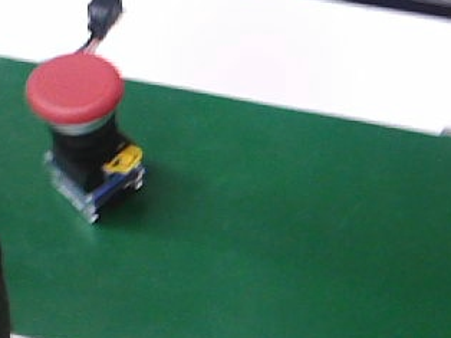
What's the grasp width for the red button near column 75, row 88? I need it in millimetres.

about 35 mm

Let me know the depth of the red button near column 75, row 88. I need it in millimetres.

about 271 mm

